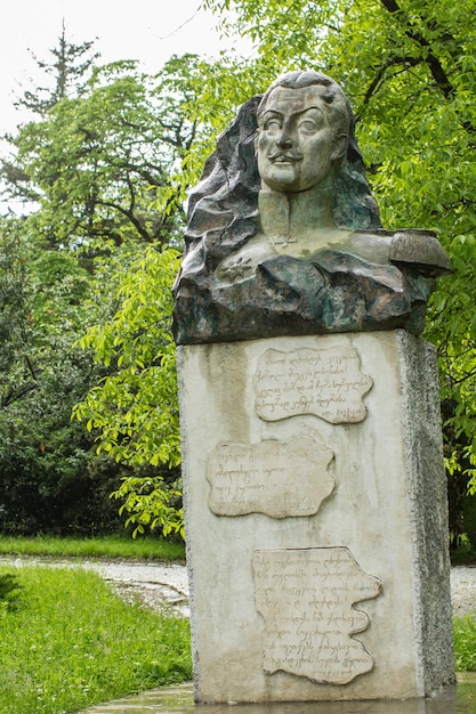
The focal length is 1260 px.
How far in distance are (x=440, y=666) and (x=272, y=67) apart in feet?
25.0

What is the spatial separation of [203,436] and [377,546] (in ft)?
3.08

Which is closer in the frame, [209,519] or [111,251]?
[209,519]

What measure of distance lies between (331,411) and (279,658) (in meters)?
1.11

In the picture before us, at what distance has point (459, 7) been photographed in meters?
10.6

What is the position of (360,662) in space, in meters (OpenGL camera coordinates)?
(0.53, -1.32, -5.44)

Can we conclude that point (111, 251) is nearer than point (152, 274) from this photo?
No

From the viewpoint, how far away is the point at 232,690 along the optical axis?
5.61m

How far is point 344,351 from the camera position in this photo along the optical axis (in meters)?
5.61

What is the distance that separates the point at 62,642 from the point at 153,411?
3.59 metres

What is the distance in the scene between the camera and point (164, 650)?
28.8 ft

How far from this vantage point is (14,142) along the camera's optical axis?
3391cm

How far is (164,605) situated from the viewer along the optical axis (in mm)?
13617

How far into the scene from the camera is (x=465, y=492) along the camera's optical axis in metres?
19.0

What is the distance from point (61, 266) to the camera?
29.4 metres

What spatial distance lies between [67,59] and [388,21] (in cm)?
3016

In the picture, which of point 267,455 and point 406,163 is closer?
point 267,455

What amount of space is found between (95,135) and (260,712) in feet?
84.0

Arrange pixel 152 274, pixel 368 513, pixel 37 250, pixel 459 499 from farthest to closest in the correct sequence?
pixel 37 250 → pixel 459 499 → pixel 152 274 → pixel 368 513

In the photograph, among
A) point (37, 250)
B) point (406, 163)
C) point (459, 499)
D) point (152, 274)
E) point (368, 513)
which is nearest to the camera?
point (368, 513)

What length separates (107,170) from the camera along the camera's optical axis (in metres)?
29.3

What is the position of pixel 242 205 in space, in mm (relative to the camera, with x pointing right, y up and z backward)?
(22, 727, -6066)

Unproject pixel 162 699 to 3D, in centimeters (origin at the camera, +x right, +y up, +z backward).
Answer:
(-38, -171, -629)
